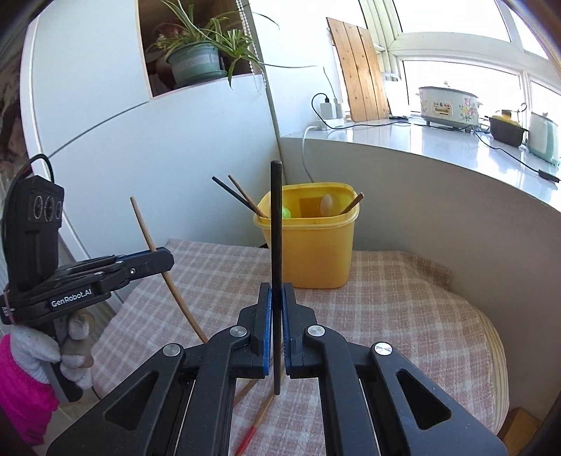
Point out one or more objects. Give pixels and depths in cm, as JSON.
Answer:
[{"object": "black chopstick", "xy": [275, 218], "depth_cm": 9.4}]

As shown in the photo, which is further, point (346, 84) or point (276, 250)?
point (346, 84)

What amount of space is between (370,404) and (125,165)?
1.847 feet

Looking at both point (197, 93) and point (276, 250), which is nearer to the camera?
point (276, 250)

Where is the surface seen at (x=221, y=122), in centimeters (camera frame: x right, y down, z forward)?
(-14.2, -28.2, 48.6)

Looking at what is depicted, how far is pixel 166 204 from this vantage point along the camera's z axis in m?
0.493

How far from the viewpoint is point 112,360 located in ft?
0.841

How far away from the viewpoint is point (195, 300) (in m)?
0.365

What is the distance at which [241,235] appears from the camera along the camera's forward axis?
65.8 cm

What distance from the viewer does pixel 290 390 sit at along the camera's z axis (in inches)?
8.33

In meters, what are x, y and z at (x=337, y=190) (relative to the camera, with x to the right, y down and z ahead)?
(0.098, -0.069, 0.334)

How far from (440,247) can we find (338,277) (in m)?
0.205

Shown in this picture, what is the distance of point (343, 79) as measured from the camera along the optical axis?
598 millimetres

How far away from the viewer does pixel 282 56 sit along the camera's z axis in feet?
1.546

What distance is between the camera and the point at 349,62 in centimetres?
57.4

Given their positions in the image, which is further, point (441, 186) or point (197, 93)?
point (197, 93)

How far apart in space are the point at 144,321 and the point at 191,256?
19.3 centimetres
